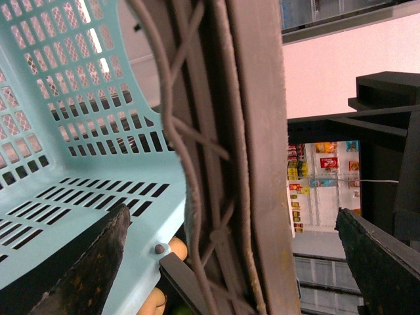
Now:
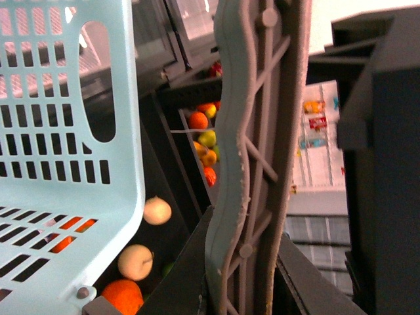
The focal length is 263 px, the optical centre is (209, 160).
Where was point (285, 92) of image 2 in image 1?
moved
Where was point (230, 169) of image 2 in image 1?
moved
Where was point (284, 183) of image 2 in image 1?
moved
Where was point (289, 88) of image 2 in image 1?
moved
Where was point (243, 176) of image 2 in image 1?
moved
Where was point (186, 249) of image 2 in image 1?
on the gripper
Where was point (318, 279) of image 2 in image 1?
on the gripper
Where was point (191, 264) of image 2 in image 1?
on the gripper
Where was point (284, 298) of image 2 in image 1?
on the gripper
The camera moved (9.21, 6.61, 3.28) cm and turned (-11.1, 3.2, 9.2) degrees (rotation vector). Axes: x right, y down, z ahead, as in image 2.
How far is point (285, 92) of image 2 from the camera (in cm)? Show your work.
Same point in image 1: it moved, so can't triangulate
Depth ~ 6.5 cm
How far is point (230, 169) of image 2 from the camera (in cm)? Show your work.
Same point in image 1: it moved, so can't triangulate
Depth ~ 6.4 cm
